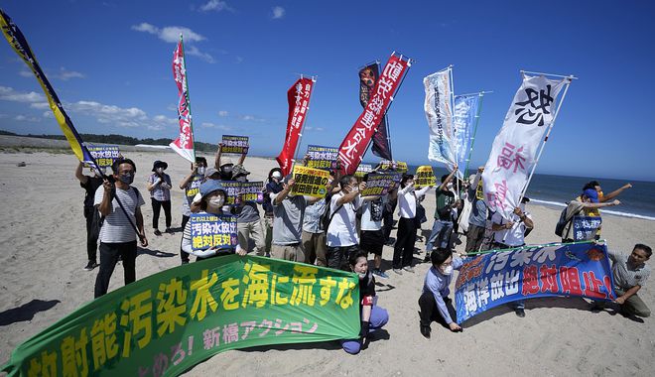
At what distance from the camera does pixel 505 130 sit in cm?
485

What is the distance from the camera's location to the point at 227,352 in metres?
3.73

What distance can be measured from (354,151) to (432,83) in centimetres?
275

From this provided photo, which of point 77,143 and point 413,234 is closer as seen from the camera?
point 77,143

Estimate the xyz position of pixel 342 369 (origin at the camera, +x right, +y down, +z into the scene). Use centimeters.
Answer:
(19, 227, 368)

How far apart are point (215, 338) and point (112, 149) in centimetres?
582

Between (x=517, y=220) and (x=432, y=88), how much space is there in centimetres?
336

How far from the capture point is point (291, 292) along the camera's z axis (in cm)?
389

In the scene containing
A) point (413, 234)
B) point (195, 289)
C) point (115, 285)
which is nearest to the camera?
point (195, 289)

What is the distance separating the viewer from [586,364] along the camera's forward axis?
4.12m

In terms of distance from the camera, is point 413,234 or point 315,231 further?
point 413,234

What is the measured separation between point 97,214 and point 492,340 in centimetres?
719

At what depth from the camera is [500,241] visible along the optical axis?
597cm

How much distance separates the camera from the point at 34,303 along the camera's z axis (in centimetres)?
479

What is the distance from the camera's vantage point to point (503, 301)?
16.8 ft

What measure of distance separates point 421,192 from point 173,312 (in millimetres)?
5679

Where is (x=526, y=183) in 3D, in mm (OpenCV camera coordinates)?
(3186, -87, 4695)

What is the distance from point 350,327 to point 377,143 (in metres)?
3.71

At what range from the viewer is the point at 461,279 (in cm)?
485

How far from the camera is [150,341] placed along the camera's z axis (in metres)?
2.99

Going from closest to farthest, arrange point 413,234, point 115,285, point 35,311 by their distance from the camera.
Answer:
point 35,311 → point 115,285 → point 413,234

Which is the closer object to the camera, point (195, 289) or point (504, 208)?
point (195, 289)

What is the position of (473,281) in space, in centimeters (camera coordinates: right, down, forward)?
(241, 153, 482)
